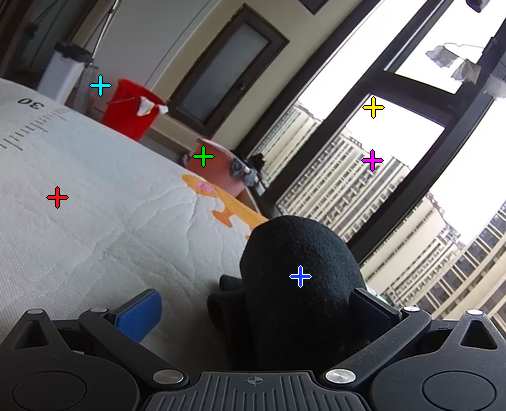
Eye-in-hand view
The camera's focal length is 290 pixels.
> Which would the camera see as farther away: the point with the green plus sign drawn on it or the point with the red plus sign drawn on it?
The point with the green plus sign drawn on it
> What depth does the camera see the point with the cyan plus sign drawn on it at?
1.64 m
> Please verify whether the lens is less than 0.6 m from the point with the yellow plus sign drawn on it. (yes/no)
No
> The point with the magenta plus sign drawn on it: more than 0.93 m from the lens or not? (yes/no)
Yes
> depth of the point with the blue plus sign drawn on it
0.14 m
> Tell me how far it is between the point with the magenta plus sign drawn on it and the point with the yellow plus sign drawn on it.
0.37 m
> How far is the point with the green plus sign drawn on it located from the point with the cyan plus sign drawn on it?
0.91 m
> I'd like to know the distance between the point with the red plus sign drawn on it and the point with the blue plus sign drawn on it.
0.18 m
